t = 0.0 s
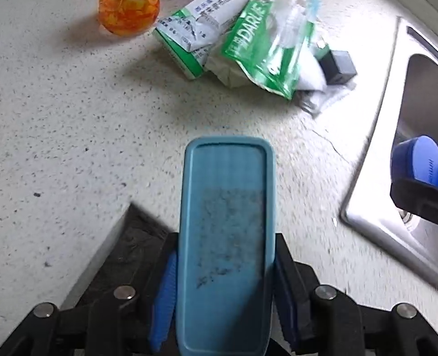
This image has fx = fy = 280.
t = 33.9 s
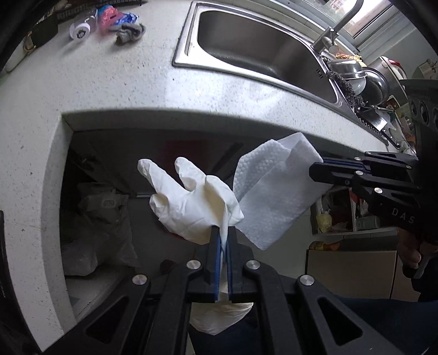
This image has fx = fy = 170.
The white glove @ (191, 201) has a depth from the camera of 0.130 m.
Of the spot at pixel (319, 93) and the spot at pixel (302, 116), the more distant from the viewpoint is the spot at pixel (319, 93).
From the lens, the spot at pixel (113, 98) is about 0.165 m away.
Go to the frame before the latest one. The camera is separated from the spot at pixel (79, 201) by 0.198 m.
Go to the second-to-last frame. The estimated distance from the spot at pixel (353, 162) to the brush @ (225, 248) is 0.194 m.
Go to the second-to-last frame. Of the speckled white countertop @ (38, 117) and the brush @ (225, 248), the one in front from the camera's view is the brush.
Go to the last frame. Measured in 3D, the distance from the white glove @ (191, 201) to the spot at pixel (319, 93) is 0.527 m.
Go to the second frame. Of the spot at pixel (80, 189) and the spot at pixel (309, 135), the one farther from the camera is the spot at pixel (80, 189).
